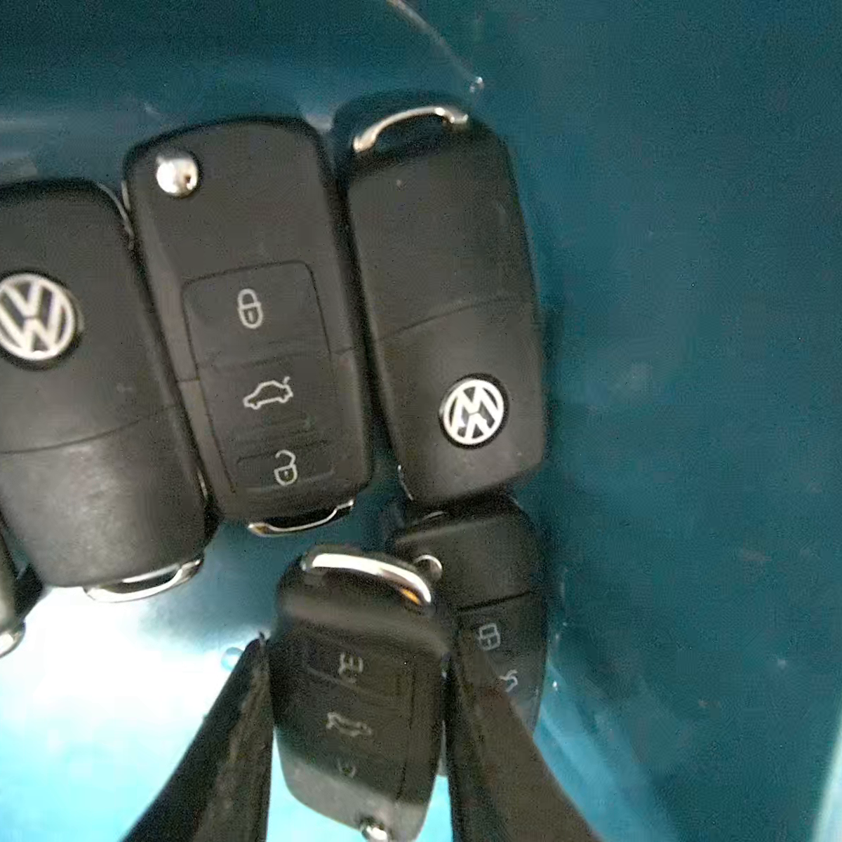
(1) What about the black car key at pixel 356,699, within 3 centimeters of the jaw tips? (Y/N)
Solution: Y
